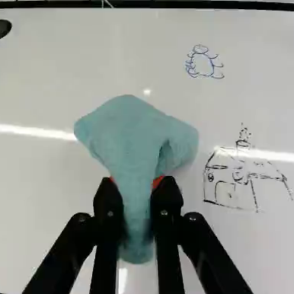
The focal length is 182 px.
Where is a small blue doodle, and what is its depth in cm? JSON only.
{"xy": [204, 64], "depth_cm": 36.9}
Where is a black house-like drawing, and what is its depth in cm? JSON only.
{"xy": [243, 180], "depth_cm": 26.6}
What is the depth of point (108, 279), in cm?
8.9
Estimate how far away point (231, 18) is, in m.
0.429
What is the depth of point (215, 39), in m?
0.398
